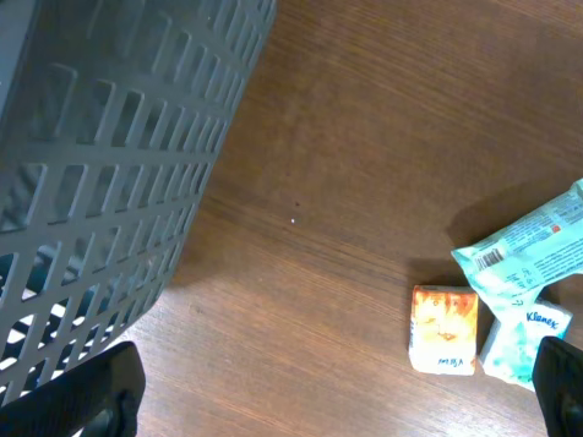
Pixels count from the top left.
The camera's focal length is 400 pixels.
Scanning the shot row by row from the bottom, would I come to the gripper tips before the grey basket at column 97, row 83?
Yes.
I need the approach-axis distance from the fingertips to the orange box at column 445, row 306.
20.5 centimetres.
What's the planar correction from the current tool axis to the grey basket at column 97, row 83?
10.2 centimetres to the left, then 5.2 centimetres up.
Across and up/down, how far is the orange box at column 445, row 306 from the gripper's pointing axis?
8.8 centimetres to the right, then 14.5 centimetres down.
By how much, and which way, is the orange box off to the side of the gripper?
8.8 centimetres to the right.
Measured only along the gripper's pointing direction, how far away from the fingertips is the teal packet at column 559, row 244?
20.9 centimetres.
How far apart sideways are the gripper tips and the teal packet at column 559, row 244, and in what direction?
17.5 centimetres to the right.
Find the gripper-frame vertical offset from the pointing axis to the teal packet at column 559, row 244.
8.5 centimetres down.
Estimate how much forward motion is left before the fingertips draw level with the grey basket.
10.2 centimetres.
